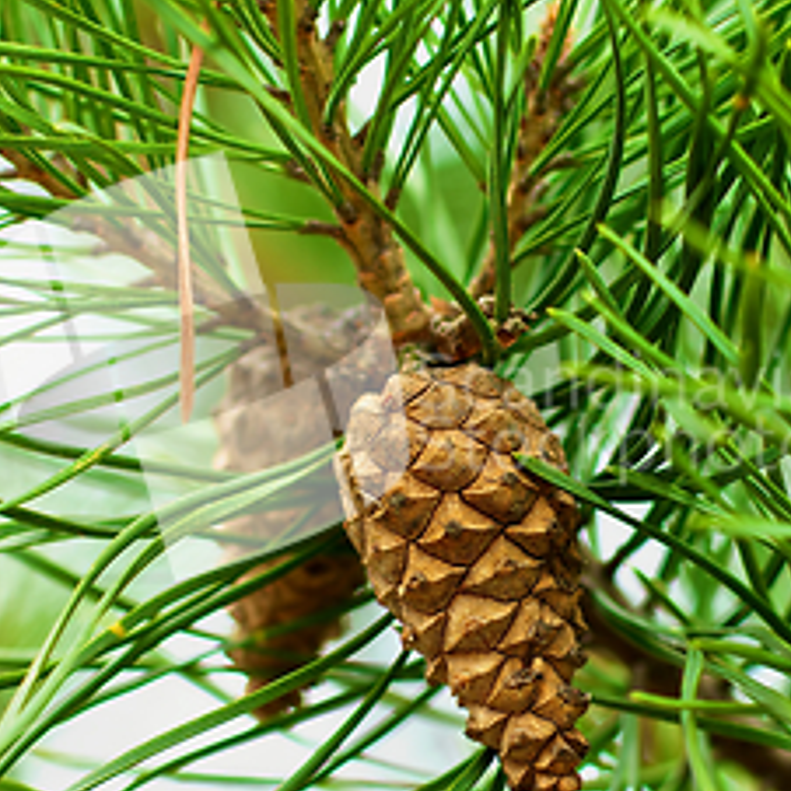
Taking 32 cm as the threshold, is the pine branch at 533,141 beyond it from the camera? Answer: no
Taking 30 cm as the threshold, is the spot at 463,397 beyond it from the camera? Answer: no
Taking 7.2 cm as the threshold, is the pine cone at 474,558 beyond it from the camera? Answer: yes
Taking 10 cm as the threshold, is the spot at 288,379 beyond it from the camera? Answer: yes
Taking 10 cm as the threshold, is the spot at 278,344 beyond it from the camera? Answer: yes
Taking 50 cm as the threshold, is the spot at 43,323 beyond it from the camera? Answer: no
